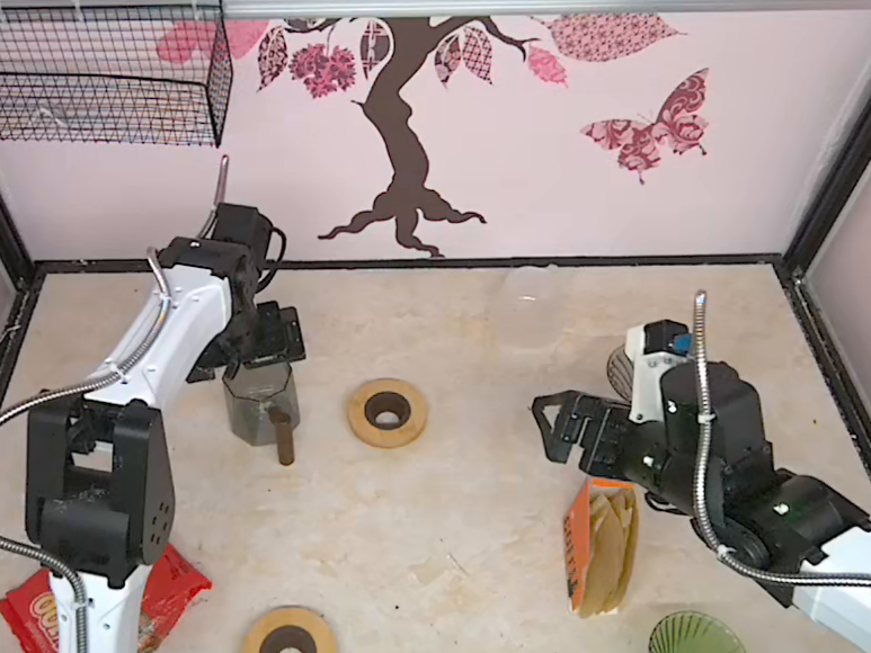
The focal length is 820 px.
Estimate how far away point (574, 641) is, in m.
0.88
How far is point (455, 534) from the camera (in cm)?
95.7
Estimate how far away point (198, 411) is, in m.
1.05
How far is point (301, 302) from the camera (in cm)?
119.9
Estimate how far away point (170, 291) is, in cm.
69.1
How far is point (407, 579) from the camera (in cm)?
92.2
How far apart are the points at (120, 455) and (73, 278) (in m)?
0.77
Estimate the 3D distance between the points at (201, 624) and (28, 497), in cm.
36.9
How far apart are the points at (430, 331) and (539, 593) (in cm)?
39.9
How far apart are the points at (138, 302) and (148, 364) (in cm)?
60.7
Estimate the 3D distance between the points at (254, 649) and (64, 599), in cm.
29.6
